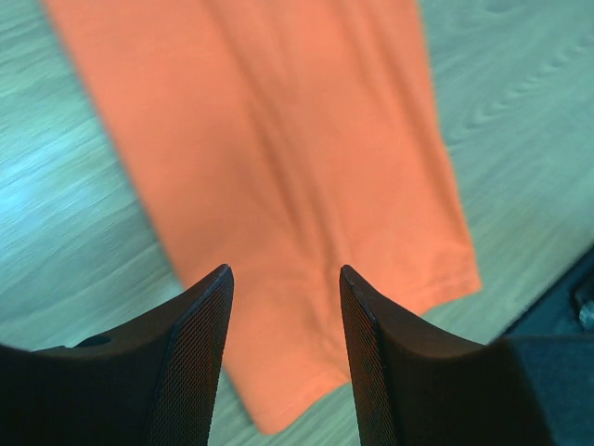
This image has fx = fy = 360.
Give the depth of pixel (x=262, y=384) relative to the camera. In cm, please. Just the number.

22.9

How far from the camera would you say pixel (x=464, y=223) is? In cm, please. Just the number.

28.1

Work out how far pixel (x=194, y=98) is from the camera's viewpoint. In cm, please. Just the number.

19.5

